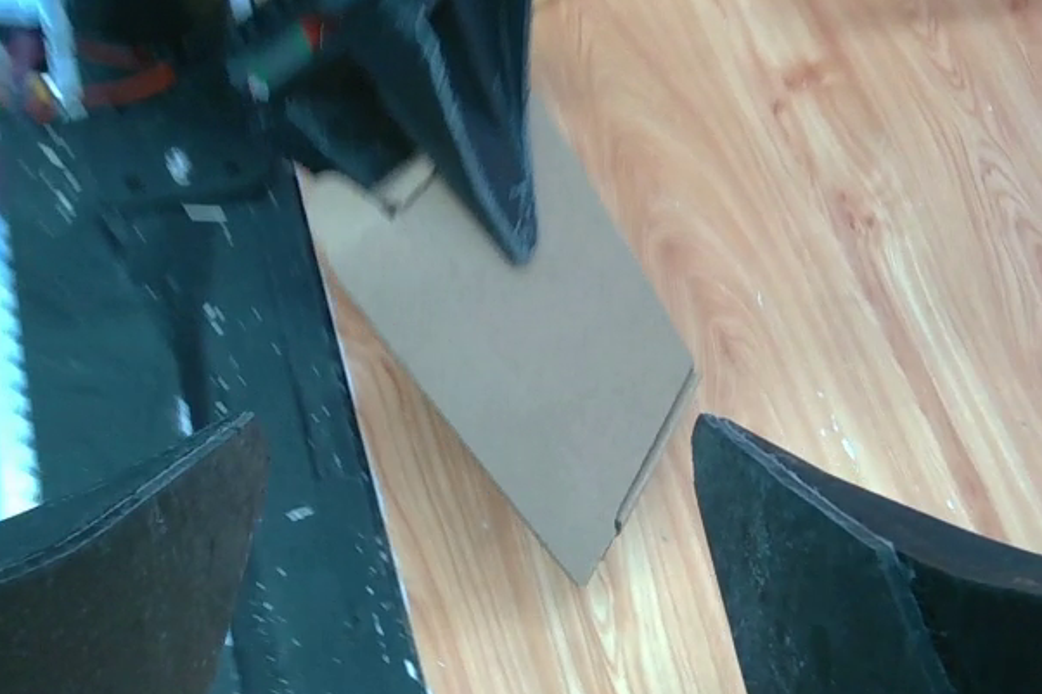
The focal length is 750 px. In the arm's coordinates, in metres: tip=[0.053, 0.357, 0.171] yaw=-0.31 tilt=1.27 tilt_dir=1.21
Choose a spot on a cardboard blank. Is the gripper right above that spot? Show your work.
Cardboard blank: at (537, 345)
Going straight down, the gripper lands at: (403, 542)
Error right in the image ≈ 0.035 m
Error up in the image ≈ 0.051 m
Image right, in the arm's axes = (cos(yaw), sin(yaw)) = (cos(-0.31), sin(-0.31)) = (0.952, -0.305)
Image up, in the arm's axes = (-sin(yaw), cos(yaw)) = (0.305, 0.952)
Move = error right × image right + error up × image up = 0.035 × (0.952, -0.305) + 0.051 × (0.305, 0.952) = (0.049, 0.038) m
New position = tip + move = (0.053, 0.357) + (0.049, 0.038) = (0.102, 0.395) m
Length of the move = √(0.049² + 0.038²) = 0.062 m
Lined up (within 0.02 m)? 0.062 ≥ 0.02, so no
